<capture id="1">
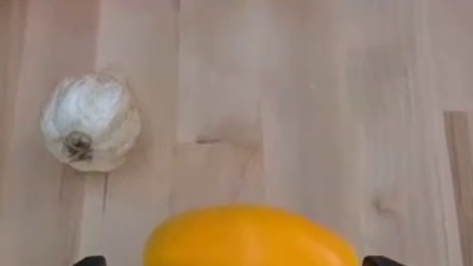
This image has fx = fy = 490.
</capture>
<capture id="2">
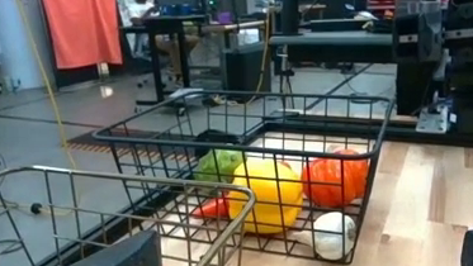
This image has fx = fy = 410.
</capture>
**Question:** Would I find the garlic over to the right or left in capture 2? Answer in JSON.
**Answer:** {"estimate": "right"}

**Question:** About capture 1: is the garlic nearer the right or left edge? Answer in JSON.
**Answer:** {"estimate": "left"}

